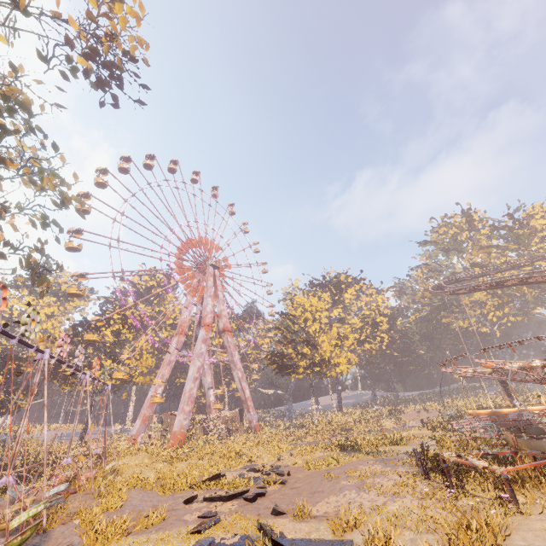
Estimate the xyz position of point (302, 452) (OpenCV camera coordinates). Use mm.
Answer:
(2067, 12611, 19172)

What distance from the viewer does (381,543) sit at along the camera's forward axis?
5848 mm

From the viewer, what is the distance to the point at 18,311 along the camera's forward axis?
6119 cm

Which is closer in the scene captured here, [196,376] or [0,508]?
[0,508]

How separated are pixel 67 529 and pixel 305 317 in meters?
35.4

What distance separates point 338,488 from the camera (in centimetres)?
1020

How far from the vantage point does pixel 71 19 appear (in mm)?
12906

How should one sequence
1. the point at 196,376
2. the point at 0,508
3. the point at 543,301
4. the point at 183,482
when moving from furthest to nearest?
the point at 543,301 → the point at 196,376 → the point at 0,508 → the point at 183,482

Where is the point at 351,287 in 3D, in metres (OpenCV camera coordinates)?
(17.56, 3.36, 61.41)

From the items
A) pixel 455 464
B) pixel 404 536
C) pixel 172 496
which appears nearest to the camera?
pixel 404 536

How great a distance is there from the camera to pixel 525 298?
52.6 meters

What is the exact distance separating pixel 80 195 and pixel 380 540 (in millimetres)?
42531

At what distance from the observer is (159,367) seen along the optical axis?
68.6 m

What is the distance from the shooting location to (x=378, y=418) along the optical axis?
42562mm

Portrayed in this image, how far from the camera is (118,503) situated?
1139 centimetres

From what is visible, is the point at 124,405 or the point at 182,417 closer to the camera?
the point at 182,417

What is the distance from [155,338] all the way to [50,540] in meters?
61.1

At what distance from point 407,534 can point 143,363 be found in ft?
146

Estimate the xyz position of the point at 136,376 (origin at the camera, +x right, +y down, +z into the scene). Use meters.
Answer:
(-19.97, 15.12, 39.81)

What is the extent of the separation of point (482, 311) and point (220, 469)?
219 ft

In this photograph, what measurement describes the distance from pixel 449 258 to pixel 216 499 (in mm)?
71793

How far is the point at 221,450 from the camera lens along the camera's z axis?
2261 cm

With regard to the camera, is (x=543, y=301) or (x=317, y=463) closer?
(x=317, y=463)
